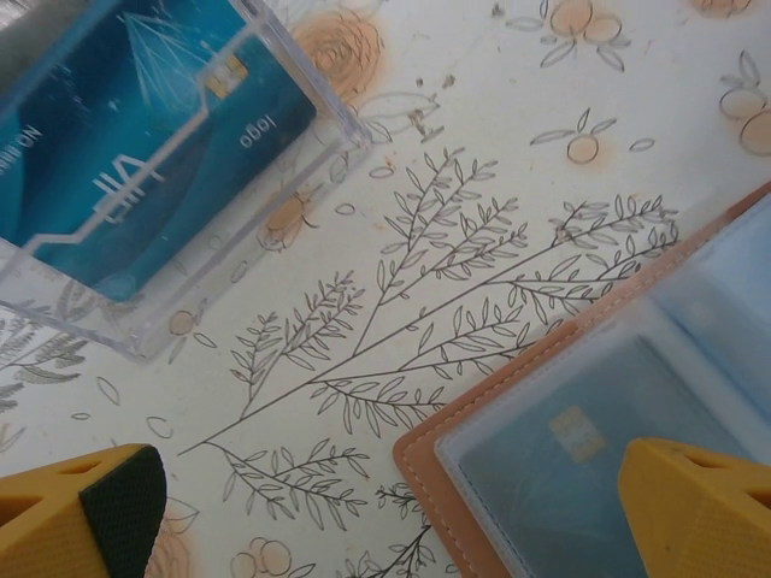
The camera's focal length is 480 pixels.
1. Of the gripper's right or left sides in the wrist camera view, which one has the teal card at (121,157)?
left
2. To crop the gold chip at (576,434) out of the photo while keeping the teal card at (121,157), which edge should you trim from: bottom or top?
bottom
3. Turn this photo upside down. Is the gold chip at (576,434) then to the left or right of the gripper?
left
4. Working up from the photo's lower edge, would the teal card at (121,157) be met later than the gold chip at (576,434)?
yes
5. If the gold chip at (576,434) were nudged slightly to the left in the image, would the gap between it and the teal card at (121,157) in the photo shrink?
yes
